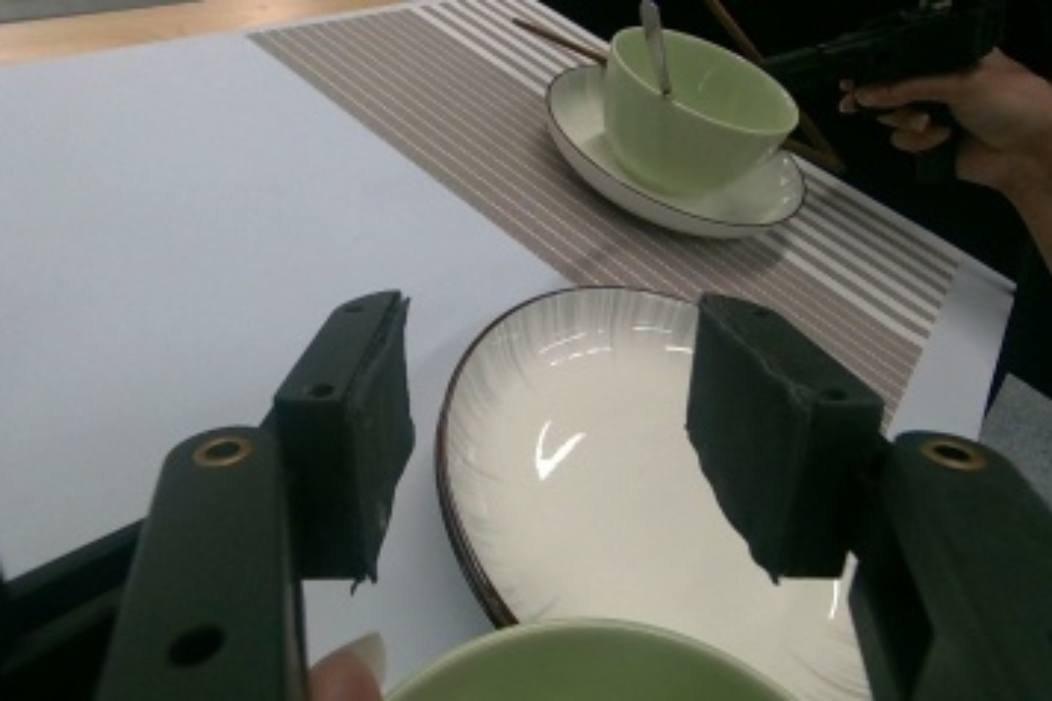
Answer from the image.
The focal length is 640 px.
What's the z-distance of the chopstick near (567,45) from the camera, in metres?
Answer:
It's about 0.519 m away.
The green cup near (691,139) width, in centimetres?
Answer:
Just about 10.7 cm.
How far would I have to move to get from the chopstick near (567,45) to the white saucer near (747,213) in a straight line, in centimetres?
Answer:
approx 22.3 cm
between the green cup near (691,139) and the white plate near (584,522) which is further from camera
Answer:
Probably the green cup.
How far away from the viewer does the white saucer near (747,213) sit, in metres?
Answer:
I'd say 0.406 m.
